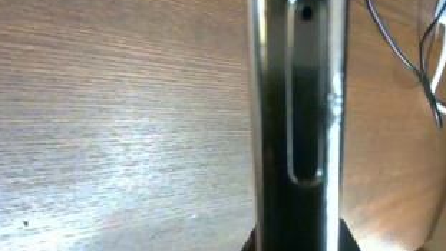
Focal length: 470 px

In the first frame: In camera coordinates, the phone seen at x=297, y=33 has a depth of 2 in.
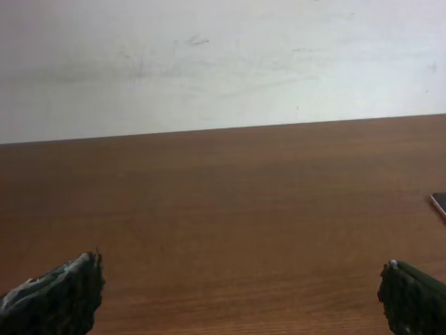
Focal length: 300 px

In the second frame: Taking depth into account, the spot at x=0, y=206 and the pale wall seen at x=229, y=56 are 17 in apart.
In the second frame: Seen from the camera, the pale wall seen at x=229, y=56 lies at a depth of 22 in.
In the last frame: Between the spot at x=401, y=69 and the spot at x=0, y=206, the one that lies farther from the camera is the spot at x=401, y=69.
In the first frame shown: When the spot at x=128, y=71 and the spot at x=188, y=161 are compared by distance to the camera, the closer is the spot at x=128, y=71.
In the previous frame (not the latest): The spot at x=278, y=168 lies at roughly 2 in from the camera.
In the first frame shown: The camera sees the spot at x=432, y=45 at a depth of 21 in.
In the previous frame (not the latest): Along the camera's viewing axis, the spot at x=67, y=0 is 9 in out.
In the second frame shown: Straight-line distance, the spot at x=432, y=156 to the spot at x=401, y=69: 8 in.
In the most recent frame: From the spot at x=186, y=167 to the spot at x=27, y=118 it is 14 in.
